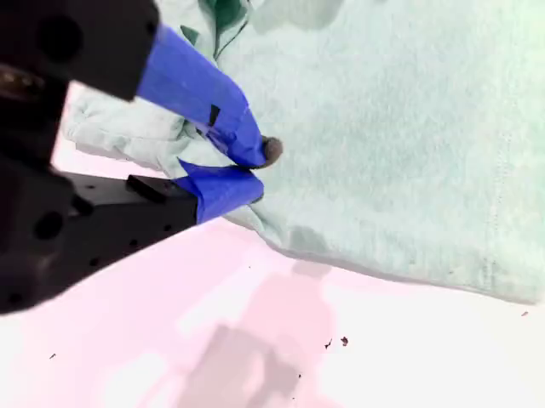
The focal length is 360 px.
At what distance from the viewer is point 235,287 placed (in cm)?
15.8

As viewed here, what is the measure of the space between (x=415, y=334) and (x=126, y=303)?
13.7cm

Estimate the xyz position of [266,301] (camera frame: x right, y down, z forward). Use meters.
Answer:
(-0.010, 0.047, 0.150)

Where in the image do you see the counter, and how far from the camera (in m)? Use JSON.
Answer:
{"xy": [256, 358], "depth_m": 0.144}

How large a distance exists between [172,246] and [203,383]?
68 mm

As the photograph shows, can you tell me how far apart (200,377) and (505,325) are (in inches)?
4.56

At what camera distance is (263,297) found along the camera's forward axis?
0.494ft

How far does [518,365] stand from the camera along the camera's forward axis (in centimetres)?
10.8

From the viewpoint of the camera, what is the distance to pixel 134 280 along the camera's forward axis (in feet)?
0.611

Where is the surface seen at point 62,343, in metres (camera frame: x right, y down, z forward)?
(-0.118, 0.084, 0.195)

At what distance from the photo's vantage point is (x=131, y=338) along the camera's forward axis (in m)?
0.175

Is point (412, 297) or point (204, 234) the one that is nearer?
point (412, 297)

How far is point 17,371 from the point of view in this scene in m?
0.204

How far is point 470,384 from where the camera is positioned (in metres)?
0.112

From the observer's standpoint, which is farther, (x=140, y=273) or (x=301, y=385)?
(x=140, y=273)

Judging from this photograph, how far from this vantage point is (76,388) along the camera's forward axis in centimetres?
18.1

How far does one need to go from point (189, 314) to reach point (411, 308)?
0.096 metres

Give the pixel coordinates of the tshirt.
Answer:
[400, 127]
